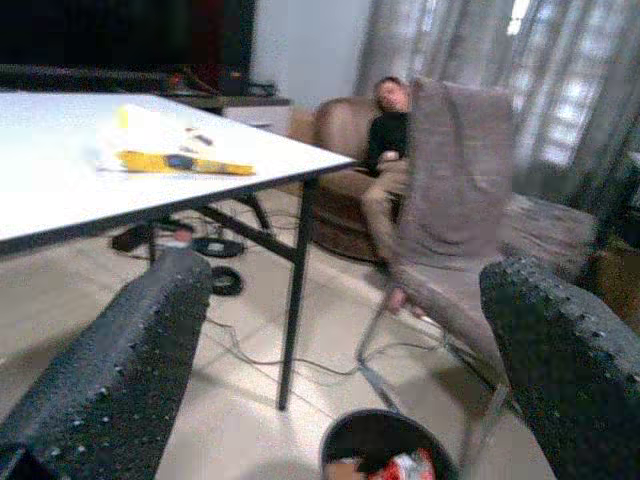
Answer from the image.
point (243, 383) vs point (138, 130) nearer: Point (138, 130).
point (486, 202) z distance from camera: 1115 millimetres.
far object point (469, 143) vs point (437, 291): Point (469, 143).
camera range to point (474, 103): 1069 millimetres.
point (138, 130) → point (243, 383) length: 780 millimetres.
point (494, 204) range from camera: 1128 millimetres.
